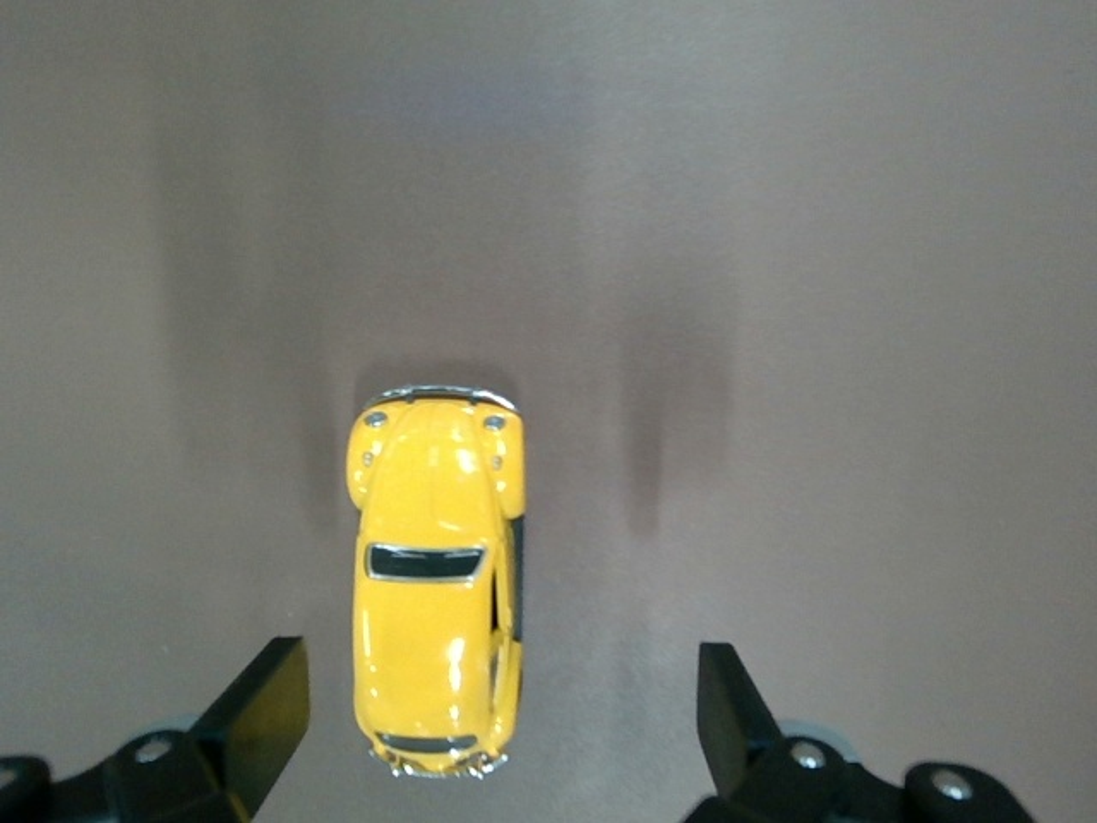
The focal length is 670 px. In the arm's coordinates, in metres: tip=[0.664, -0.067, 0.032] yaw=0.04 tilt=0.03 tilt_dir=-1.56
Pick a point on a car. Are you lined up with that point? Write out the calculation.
Car: at (432, 582)
Going straight down, the gripper lands at: (509, 653)
Error right in the picture: about -0.016 m
Error up in the picture: about 0.023 m
Picture right, in the arm's axes = (cos(yaw), sin(yaw)) = (cos(0.04), sin(0.04)) = (0.999, 0.040)
Picture up, in the arm's axes = (-sin(yaw), cos(yaw)) = (-0.040, 0.999)
Move = error right * picture right + error up * picture up = -0.016 * (0.999, 0.040) + 0.023 * (-0.040, 0.999) = (-0.017, 0.022) m
Goal = tip + move = (0.664, -0.067) + (-0.017, 0.022) = (0.647, -0.045) m
Distance to move = sqrt((-0.017)^2 + 0.022^2) = 0.028 m
Lined up (within 0.02 m)? 0.028 >= 0.02, so no
